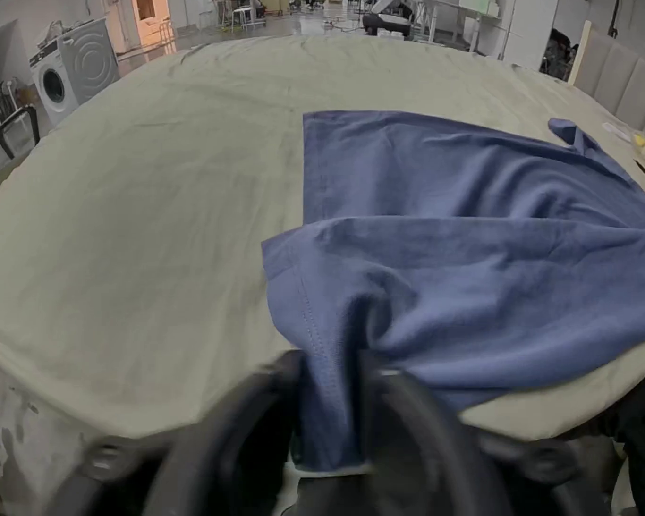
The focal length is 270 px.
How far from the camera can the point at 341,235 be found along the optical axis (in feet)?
0.61

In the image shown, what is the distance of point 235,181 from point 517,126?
0.45 metres

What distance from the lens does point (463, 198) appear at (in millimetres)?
210

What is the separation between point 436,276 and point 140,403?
214 mm

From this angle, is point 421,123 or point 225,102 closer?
point 421,123

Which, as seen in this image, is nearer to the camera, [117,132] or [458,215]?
[458,215]

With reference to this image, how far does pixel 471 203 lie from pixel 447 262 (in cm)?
7.0

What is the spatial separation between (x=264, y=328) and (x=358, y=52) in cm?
70.0

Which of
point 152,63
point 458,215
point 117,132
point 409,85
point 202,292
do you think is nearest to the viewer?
point 202,292

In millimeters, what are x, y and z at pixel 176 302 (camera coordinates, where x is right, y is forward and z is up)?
(-104, 173, -33)

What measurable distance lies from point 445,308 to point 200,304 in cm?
16.0

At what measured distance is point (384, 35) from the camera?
2467mm

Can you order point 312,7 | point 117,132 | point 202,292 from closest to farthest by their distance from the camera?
point 202,292, point 117,132, point 312,7

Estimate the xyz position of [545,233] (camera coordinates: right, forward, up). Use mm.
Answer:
(199, 186, 17)

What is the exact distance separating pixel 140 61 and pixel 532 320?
5782 mm

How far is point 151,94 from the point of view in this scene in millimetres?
434

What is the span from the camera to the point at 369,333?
0.471 ft

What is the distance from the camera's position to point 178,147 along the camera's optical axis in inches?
11.37

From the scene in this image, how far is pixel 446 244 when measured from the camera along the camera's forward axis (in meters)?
0.19

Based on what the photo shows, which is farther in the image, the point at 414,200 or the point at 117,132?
the point at 117,132

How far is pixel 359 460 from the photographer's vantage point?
0.333ft

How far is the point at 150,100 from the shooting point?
410 millimetres

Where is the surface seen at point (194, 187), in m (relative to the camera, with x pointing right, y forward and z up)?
(-0.128, 0.242, 0.068)
